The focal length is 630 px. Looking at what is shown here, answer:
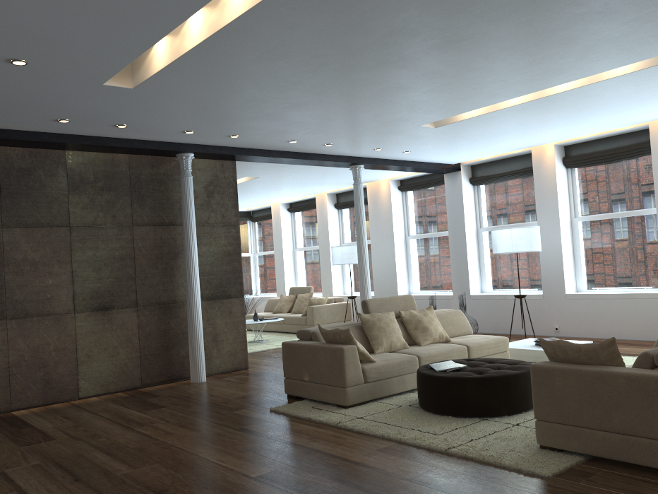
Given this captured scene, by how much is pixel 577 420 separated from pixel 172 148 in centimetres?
560

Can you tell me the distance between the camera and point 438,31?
4.57 meters

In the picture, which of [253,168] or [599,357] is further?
[253,168]

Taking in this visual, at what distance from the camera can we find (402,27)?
446 centimetres

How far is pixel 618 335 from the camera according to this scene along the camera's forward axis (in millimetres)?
9088

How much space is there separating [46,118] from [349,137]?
11.9 ft

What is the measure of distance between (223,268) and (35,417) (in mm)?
2998

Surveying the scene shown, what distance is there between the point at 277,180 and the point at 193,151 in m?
3.80

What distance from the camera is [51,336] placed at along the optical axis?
23.2 ft

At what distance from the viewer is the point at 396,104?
6599mm

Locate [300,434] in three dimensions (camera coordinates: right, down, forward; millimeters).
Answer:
(-232, 1515, 5075)

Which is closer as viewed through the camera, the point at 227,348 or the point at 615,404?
the point at 615,404

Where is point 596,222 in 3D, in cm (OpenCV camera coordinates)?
(411, -37, 963)

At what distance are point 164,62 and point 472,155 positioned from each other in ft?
21.1

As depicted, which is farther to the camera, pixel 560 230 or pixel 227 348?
pixel 560 230

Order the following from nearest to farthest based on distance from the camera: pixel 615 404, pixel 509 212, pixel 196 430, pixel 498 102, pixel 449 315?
pixel 615 404 → pixel 196 430 → pixel 498 102 → pixel 449 315 → pixel 509 212

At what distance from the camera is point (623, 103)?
7.28m

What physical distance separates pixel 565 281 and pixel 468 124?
11.2ft

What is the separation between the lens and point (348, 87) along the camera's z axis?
231 inches

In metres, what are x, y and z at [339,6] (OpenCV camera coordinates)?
(0.07, -1.54, 4.02)

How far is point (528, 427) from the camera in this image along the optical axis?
4765 mm

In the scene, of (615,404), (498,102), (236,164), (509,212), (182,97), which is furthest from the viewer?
(509,212)

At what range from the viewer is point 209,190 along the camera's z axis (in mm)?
8461
